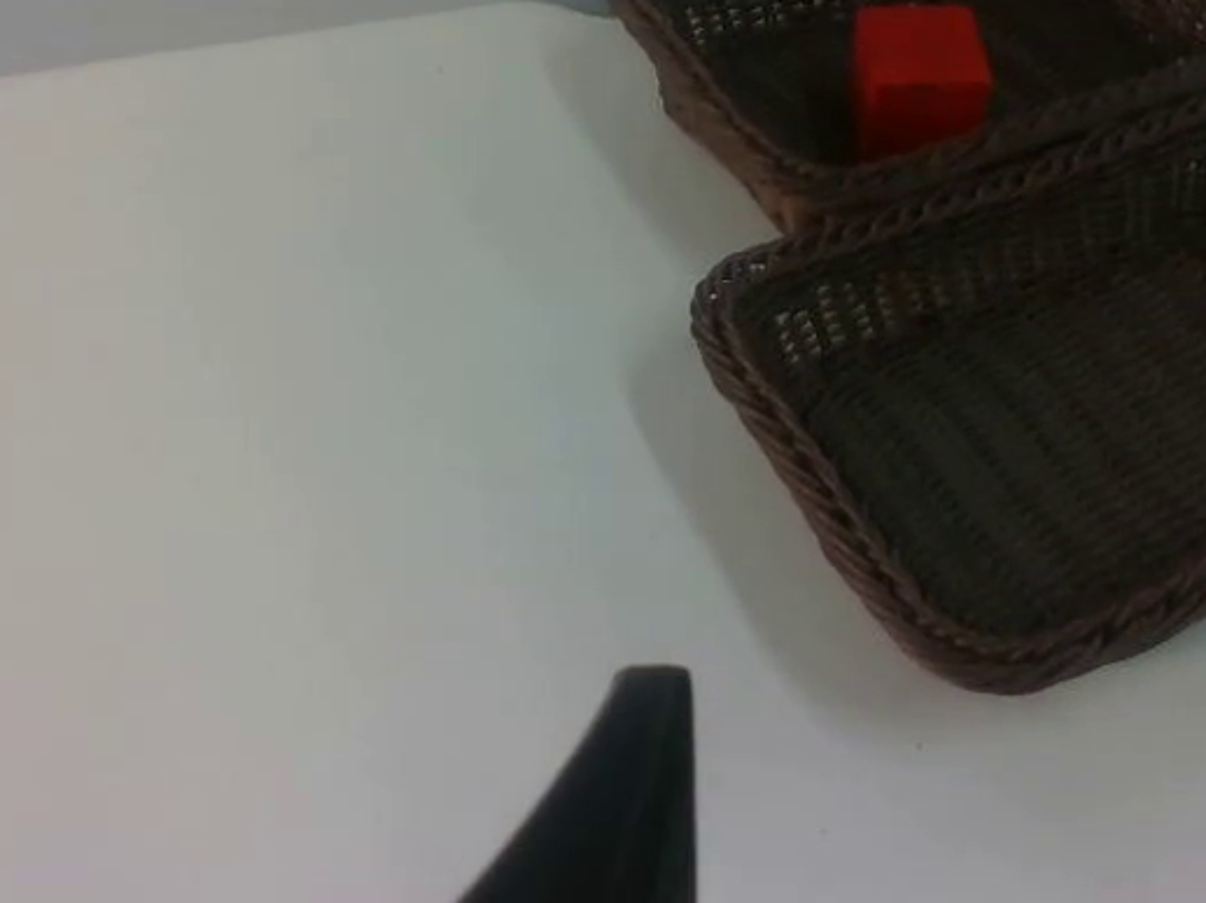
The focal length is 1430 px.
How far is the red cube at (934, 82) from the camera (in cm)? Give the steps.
Actual span ≈ 5.5 cm
Edges: (854, 82), (990, 82)
Span in pixels = 990 − 854 = 136 px
Depth = focal length × actual span ÷ span in pixels = 1430 × 5.5 ÷ 136 = 57.8 cm
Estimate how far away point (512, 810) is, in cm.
44.5
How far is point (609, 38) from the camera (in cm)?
70.7
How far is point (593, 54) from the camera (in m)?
0.70
